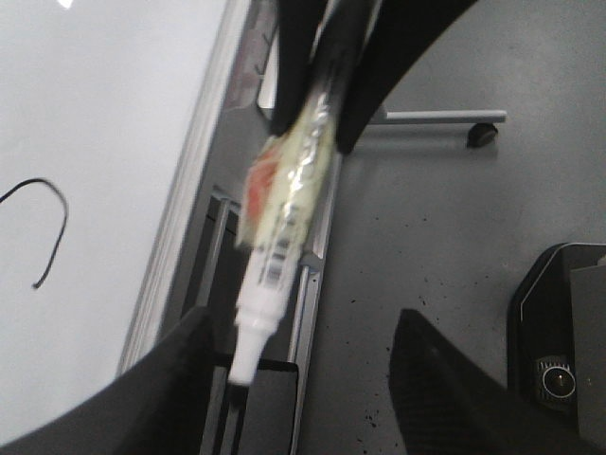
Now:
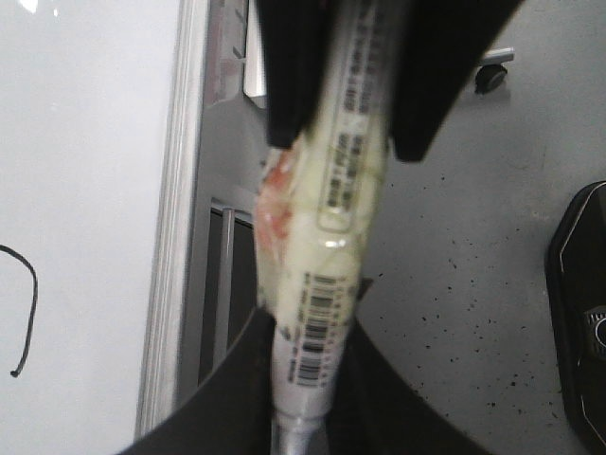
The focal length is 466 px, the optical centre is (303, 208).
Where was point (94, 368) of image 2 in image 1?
[98, 295]
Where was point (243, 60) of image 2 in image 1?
[262, 76]
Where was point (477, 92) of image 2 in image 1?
[468, 146]
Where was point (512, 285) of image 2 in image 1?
[475, 329]
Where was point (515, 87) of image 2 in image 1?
[503, 147]
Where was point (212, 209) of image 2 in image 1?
[212, 197]
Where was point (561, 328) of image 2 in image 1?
[513, 374]
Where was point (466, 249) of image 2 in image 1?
[437, 288]
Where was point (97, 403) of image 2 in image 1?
[96, 324]
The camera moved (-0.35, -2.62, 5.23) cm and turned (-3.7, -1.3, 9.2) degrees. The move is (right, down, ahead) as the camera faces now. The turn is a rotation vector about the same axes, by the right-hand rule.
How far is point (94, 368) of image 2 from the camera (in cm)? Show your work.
In image 1: (98, 295)
Lens distortion: small
Without the rotation = (98, 295) rotated by (3.7, 1.3, -9.2) degrees = (127, 294)
Shift in y = 294 − 368 = -74 px
Pixels from centre = 294 − 208 = 86 px
Depth = (focal length × move down − pixels from centre × move ahead) / shift = (466 × (-2.62) − 86 × 5.23) / (-74) = (-1220.92 − 449.78) / (-74) = -1670.7 / (-74) = 22.6 cm
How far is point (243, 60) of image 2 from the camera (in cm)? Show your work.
In image 1: (262, 76)
Lens distortion: small
Without the rotation = (262, 76) rotated by (3.7, 1.3, -9.2) degrees = (249, 51)
Shift in y = 51 − 60 = -9 px, too small to triangulate
Estimated depth ≈ 44.1 cm
